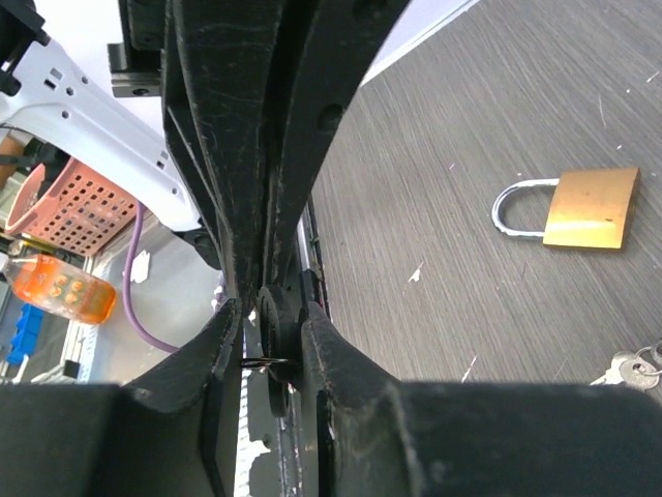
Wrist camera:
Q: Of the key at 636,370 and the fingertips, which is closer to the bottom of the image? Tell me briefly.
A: The key at 636,370 is closer to the bottom edge than the fingertips.
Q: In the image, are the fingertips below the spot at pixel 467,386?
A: No.
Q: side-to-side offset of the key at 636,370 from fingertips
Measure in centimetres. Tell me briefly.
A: 22.8 centimetres right, roughly.
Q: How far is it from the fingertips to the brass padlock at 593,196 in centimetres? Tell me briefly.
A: About 30.2 centimetres from the brass padlock at 593,196.
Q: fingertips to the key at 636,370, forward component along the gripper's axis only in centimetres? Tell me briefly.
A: Around 4.0 centimetres to go.
